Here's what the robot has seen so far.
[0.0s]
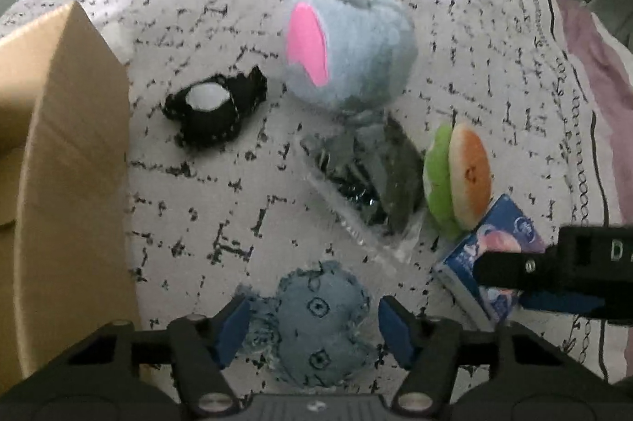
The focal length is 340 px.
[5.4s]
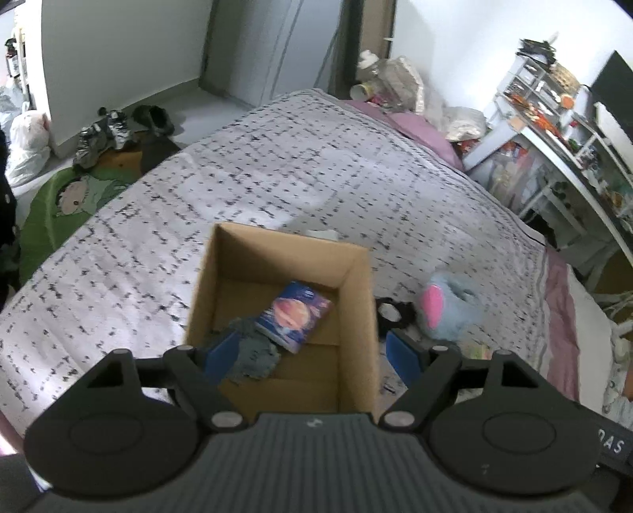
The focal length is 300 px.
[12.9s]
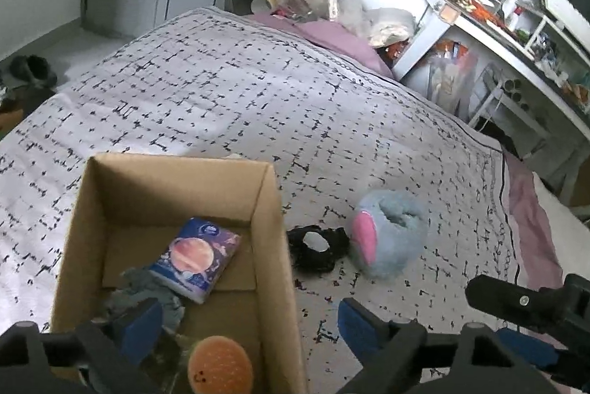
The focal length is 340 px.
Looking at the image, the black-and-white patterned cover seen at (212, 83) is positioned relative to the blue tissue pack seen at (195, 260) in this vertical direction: up.
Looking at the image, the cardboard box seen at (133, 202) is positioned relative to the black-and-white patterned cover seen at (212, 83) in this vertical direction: down.
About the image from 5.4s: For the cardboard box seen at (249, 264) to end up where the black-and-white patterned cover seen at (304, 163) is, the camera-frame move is 5.2 cm right, 17.6 cm up and 18.5 cm forward.
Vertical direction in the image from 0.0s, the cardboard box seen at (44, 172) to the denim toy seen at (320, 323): down.
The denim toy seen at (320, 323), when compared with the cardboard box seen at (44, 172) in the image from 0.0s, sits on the right.
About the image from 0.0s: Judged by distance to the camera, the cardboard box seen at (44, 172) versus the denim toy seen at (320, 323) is closer.
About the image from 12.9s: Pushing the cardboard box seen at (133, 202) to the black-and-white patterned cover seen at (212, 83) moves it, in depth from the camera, farther
